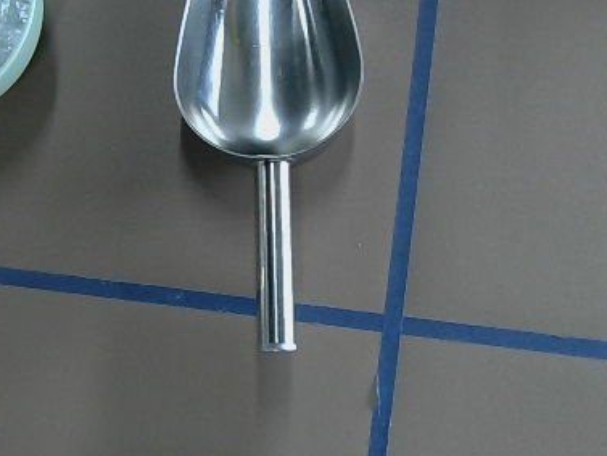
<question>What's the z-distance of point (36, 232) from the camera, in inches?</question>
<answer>16.3 in</answer>
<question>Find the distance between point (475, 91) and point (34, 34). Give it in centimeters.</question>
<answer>24.0 cm</answer>
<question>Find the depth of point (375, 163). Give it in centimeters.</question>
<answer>41.5 cm</answer>
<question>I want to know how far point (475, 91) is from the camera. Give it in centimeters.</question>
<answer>41.8 cm</answer>
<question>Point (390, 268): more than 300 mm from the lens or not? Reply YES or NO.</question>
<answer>YES</answer>
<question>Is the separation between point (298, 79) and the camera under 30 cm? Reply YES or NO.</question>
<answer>NO</answer>
